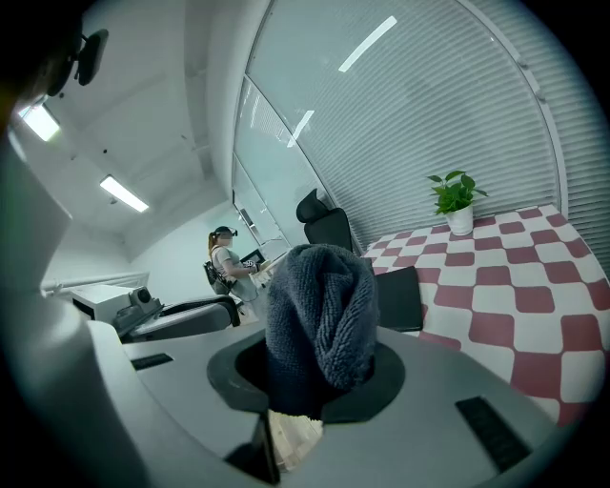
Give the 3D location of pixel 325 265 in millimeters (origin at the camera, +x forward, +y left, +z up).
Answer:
(74, -10, -12)

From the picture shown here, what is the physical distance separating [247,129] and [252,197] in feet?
3.455

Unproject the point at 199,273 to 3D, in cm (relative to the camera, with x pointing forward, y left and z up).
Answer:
(295.9, 253.5, -71.6)

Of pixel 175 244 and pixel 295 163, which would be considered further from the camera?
pixel 175 244

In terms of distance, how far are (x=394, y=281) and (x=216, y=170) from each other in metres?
3.764

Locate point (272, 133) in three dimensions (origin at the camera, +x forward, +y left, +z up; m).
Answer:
(0.993, 0.272, 0.894)

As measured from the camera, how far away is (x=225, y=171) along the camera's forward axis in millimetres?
2352

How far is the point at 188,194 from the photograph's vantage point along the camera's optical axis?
2938 millimetres

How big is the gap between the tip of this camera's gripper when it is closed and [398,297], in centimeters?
32.9

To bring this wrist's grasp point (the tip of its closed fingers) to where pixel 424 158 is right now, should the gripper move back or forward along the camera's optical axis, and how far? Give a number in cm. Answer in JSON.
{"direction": "forward", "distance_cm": 31.4}

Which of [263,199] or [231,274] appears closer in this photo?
[231,274]

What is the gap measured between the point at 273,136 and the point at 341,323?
134.1cm

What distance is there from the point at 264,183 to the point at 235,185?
1.298 meters

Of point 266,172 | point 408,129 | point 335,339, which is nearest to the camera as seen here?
point 335,339

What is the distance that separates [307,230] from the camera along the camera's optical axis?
3.875 ft

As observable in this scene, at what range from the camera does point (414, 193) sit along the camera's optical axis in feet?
1.753

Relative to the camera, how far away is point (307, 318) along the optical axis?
62 millimetres

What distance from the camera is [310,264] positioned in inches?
2.78

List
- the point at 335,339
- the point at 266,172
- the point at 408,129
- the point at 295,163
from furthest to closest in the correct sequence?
1. the point at 266,172
2. the point at 295,163
3. the point at 408,129
4. the point at 335,339

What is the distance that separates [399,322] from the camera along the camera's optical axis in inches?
9.91

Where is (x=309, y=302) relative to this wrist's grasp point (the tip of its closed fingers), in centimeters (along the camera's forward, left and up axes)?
(-4.4, -0.9, 2.6)

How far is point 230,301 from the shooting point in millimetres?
135

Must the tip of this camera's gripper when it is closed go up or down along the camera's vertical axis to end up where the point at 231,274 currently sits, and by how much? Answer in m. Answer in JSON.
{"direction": "down", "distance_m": 0.295}

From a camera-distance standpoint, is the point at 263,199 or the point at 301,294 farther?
the point at 263,199

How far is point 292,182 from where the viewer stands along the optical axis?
1173 millimetres

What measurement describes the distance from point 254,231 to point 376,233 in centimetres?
321.5

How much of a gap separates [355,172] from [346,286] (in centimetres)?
79.7
